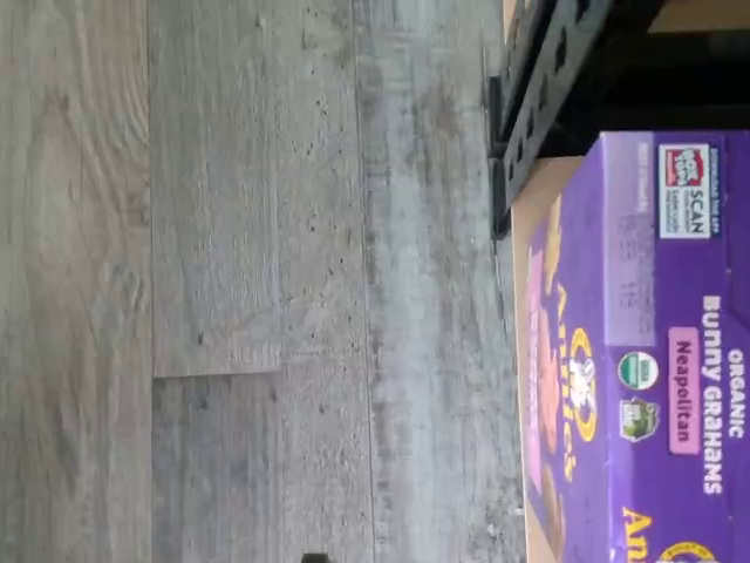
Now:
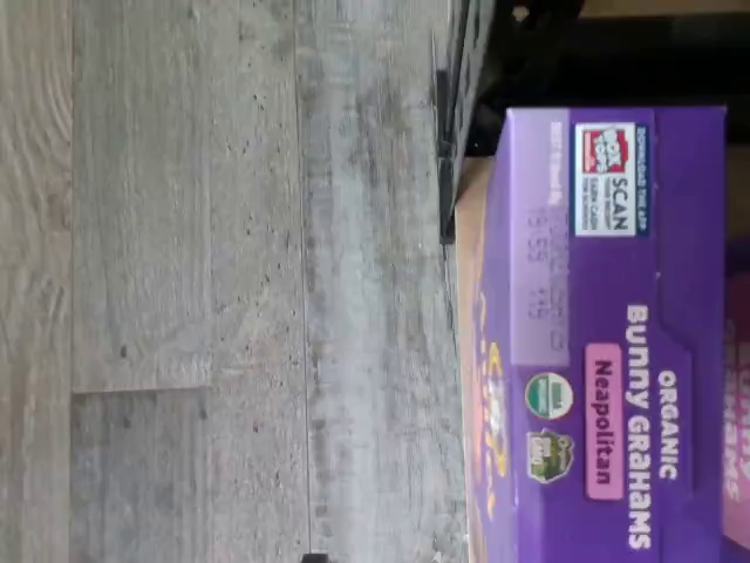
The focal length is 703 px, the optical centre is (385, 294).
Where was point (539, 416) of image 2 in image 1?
[630, 388]
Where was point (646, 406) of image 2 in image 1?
[718, 378]
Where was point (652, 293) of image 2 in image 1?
[723, 286]
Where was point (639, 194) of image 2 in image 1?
[712, 203]
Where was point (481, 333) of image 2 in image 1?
[558, 320]
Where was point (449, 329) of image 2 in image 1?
[500, 318]
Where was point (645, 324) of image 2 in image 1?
[717, 311]
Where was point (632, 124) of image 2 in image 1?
[706, 145]
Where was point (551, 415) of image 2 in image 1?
[639, 387]
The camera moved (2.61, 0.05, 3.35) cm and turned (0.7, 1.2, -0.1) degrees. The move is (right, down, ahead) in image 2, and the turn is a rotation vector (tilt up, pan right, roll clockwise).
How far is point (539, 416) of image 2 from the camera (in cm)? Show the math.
Same point in image 1: (630, 388)
Lens distortion: small
Corrected for the turn = (630, 388) rotated by (-0.7, -1.2, 0.1) degrees = (614, 396)
Shift in x = 614 - 539 = 75 px
Pixels from centre = 614 - 385 = 229 px
Depth = (focal length · move right - pixels from centre · move ahead) / shift = (703 · 2.61 - 229 · 3.35) / 75 = (1834.83 - 767.15) / 75 = 1067.68 / 75 = 14.2 cm
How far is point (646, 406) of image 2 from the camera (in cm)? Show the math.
Same point in image 1: (718, 378)
Lens distortion: small
Corrected for the turn = (718, 378) rotated by (-0.7, -1.2, 0.1) degrees = (700, 386)
Shift in x = 700 - 646 = 54 px
Pixels from centre = 700 - 385 = 315 px
Depth = (focal length · move right - pixels from centre · move ahead) / shift = (703 · 2.61 - 315 · 3.35) / 54 = (1834.83 - 1055.25) / 54 = 779.58 / 54 = 14.4 cm
